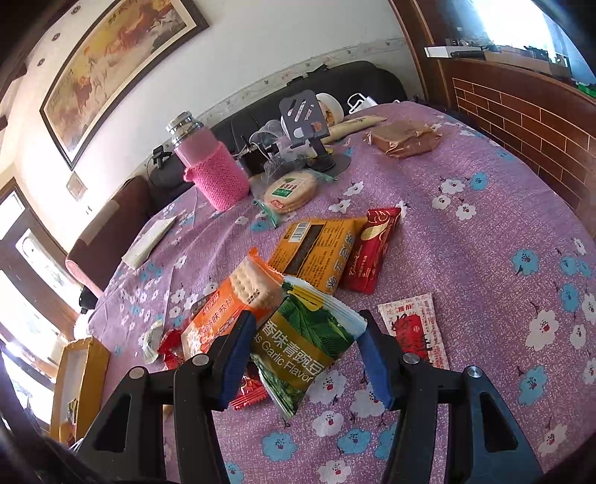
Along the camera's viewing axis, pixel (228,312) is 16 cm out.
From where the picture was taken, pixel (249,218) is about 31 cm away.
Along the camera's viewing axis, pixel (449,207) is 17 cm out.
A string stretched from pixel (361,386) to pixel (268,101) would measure 145 cm.
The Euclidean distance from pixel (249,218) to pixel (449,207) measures 25 cm.
